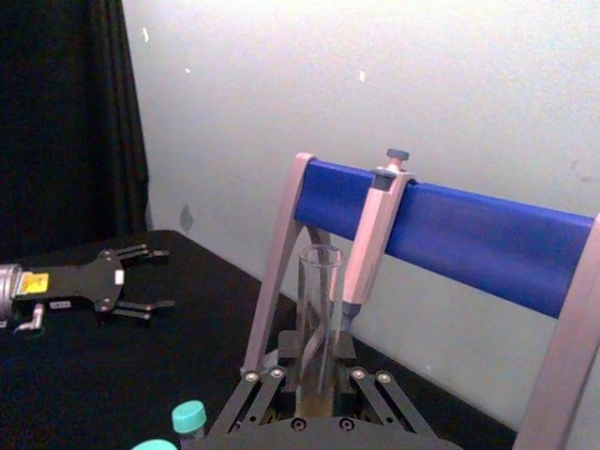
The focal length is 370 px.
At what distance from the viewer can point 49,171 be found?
870 mm

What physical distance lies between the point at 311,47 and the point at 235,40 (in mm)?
179

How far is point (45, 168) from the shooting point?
33.93 inches

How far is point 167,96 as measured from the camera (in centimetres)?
82.2

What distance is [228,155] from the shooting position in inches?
27.61

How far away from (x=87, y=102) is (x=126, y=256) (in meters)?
0.650

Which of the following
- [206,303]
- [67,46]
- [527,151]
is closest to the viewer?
[527,151]

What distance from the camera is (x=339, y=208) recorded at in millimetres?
369

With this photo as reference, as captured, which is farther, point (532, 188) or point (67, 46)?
point (67, 46)

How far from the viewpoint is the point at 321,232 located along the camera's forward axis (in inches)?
17.95

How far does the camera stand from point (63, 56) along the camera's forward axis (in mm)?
835

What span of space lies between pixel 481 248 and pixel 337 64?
0.315m

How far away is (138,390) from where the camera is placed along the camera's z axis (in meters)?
0.420

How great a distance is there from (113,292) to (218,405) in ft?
0.556

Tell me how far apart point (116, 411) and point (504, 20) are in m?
0.546

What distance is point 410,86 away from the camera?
1.350 feet

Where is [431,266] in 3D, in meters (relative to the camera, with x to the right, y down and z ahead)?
(0.108, 0.034, 0.298)

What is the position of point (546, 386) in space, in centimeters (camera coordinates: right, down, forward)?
(16.0, 10.4, 23.5)

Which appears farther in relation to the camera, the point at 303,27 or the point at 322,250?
the point at 303,27

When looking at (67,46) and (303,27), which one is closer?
(303,27)

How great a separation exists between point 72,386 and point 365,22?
0.542m

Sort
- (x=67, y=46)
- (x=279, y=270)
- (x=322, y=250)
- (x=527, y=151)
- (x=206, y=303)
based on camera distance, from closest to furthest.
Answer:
(x=322, y=250), (x=527, y=151), (x=279, y=270), (x=206, y=303), (x=67, y=46)

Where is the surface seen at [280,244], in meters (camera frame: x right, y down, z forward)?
(-0.019, 0.021, 0.415)
